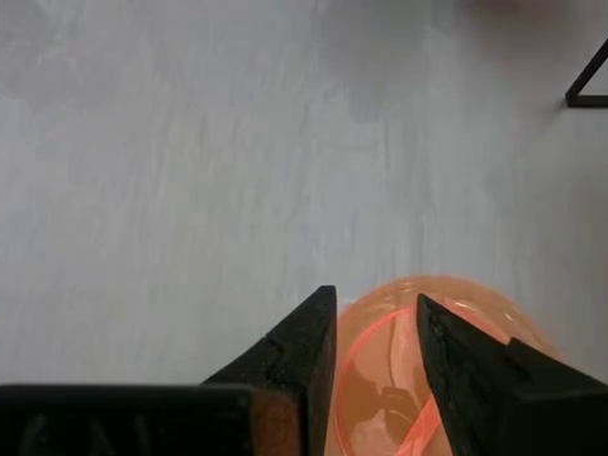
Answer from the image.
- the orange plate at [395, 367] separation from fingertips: 16.3 cm.
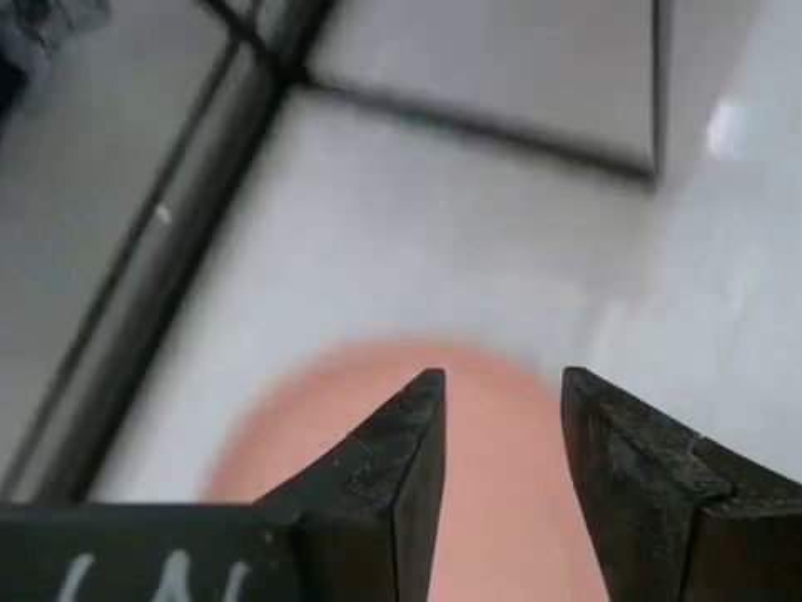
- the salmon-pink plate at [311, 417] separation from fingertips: 13.8 cm.
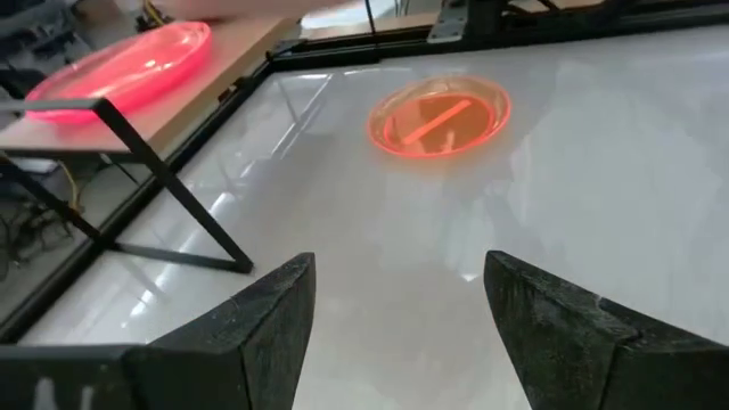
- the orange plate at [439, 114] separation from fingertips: 35.9 cm.
